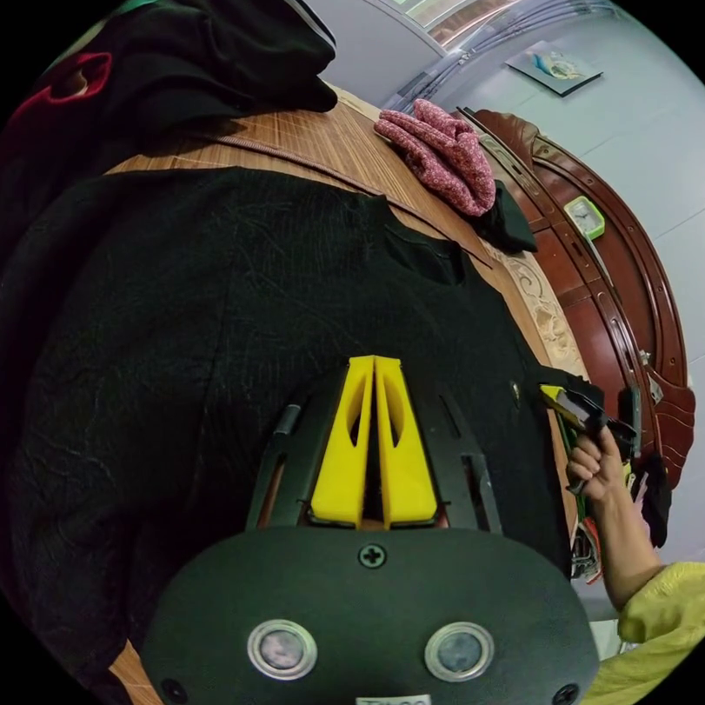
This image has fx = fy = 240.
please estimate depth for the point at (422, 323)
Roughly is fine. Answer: roughly 23 cm
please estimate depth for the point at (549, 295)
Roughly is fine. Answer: roughly 79 cm
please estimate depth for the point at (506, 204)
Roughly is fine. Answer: roughly 69 cm
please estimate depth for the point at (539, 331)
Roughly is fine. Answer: roughly 74 cm
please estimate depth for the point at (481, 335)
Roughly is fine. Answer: roughly 31 cm
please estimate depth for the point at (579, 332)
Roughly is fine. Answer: roughly 74 cm
